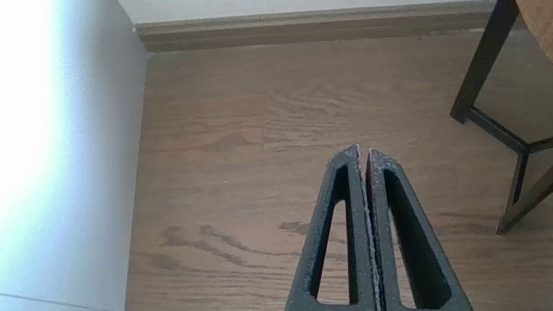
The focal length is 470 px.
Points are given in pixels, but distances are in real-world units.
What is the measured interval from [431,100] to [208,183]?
17.25 inches

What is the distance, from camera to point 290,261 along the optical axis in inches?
32.29

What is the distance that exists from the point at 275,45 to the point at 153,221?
405 mm

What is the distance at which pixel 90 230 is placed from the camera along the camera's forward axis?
72.7 cm

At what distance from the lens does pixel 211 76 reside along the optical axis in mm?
948

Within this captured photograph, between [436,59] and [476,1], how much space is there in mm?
122

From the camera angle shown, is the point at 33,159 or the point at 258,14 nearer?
the point at 33,159

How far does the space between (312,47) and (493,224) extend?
1.549ft

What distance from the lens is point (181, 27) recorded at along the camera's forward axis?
918 millimetres

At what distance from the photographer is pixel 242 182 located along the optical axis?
2.836ft

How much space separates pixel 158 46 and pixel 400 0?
0.47m

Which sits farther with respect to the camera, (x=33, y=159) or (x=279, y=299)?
(x=279, y=299)

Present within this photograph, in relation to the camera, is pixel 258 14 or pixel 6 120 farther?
pixel 258 14

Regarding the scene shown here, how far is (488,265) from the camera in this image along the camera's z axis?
756 millimetres

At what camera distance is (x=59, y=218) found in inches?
25.71

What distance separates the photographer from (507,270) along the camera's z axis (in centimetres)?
74.7

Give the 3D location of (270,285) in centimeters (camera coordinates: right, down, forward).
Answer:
(-0.9, 21.9, 79.3)

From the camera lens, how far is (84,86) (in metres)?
0.73

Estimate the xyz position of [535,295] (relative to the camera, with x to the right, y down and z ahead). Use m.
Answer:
(0.422, 0.228, 0.725)

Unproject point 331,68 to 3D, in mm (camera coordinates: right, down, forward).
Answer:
(106, -166, 920)

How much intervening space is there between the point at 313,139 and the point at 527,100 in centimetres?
40.3
